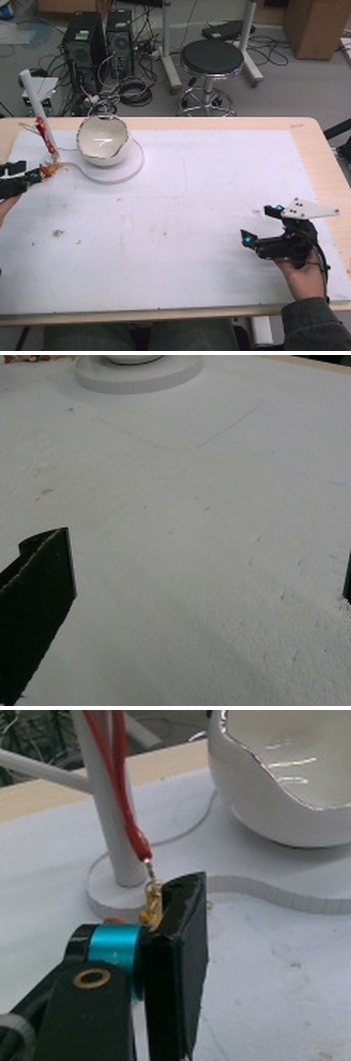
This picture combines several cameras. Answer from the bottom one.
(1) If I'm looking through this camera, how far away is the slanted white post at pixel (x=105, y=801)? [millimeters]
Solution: 224 millimeters.
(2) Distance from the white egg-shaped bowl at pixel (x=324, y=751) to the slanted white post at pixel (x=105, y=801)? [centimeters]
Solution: 17.5 centimeters.
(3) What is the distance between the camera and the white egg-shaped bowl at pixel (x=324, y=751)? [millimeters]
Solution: 300 millimeters.
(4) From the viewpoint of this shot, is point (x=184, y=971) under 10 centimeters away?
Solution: Yes.
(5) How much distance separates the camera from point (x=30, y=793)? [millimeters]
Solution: 398 millimeters.
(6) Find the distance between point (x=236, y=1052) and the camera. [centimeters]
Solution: 20.2 centimeters.
